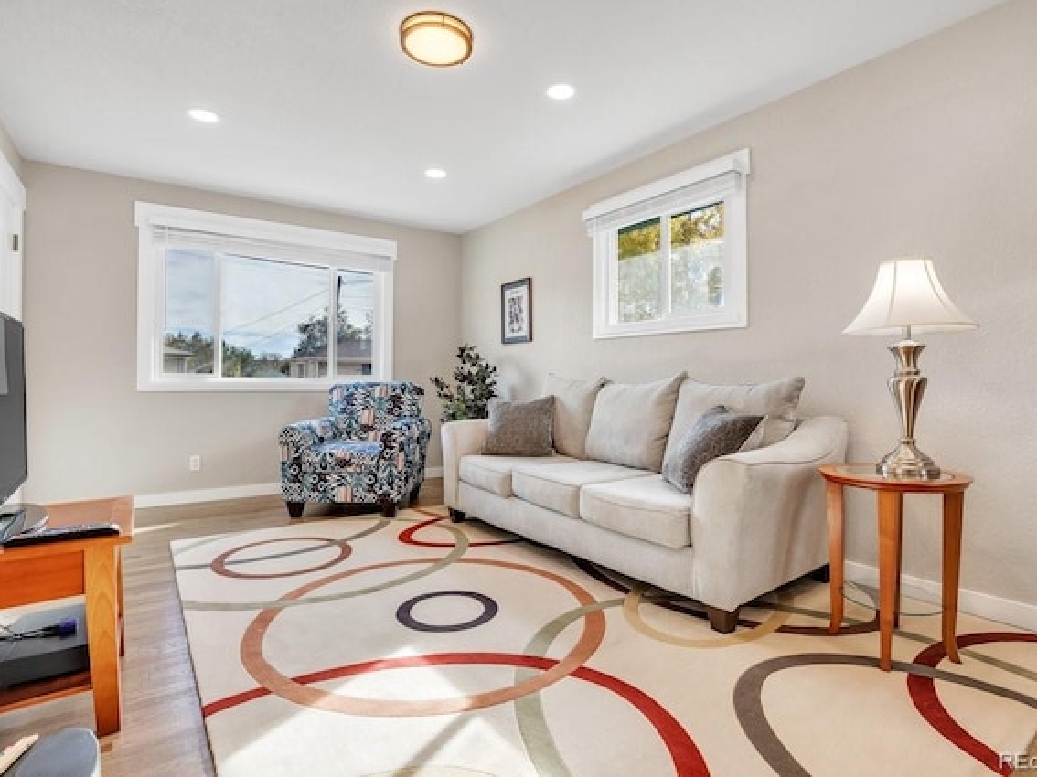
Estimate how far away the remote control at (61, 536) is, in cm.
148.7
